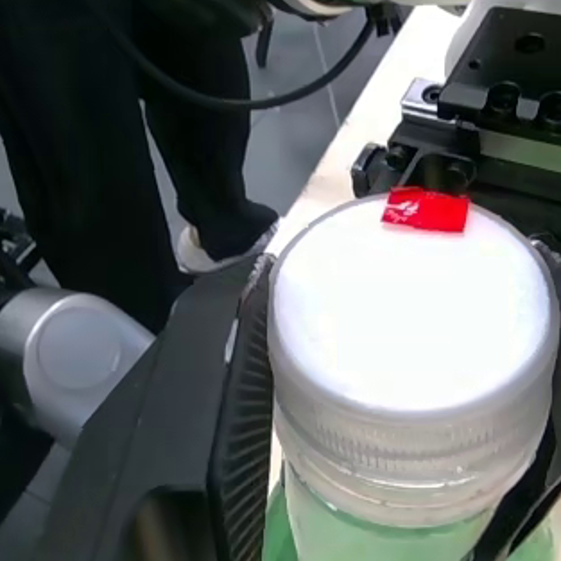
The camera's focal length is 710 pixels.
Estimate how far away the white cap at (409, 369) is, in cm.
9.2
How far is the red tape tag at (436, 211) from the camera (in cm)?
9.8
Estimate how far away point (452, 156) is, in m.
0.14
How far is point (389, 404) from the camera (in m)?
0.08
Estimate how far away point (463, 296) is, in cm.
8.9
